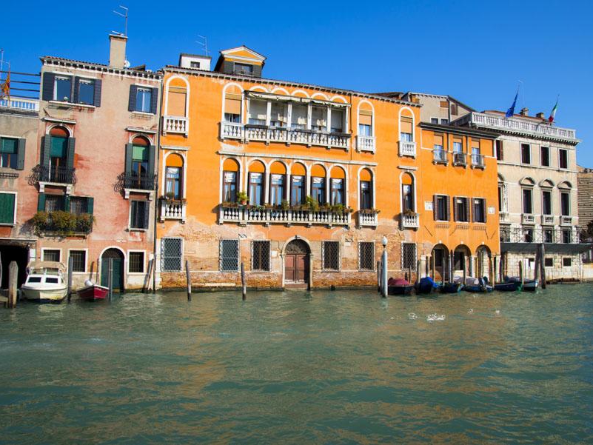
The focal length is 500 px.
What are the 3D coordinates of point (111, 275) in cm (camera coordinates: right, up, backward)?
(-618, -175, -1668)

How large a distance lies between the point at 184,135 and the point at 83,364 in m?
13.4

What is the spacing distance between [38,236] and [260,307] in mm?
9066

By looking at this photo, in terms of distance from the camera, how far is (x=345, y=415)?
6.59 m

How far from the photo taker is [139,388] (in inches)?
298

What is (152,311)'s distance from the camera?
15.0m

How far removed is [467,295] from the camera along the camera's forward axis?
72.0 ft

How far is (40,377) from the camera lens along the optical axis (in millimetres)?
8075

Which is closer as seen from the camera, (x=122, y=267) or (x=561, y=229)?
(x=122, y=267)

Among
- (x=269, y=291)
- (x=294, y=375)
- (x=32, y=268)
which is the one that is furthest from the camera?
(x=269, y=291)

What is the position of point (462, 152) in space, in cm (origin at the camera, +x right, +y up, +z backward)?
(857, 363, -2583)

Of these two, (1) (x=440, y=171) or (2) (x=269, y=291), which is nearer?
(2) (x=269, y=291)

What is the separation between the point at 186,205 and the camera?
20.4 metres

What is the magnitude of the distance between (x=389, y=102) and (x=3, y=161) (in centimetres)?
1682

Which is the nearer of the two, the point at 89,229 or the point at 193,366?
the point at 193,366

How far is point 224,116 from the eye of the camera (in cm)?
2148

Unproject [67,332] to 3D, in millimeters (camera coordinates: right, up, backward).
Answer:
(-5277, -2544, -11527)

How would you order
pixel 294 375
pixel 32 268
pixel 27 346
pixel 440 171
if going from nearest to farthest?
pixel 294 375 → pixel 27 346 → pixel 32 268 → pixel 440 171

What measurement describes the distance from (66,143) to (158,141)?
3.43 metres

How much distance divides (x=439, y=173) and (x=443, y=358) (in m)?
17.0

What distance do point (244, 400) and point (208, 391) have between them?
69cm

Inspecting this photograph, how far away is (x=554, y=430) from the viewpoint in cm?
620

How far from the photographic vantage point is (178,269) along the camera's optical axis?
20184 mm
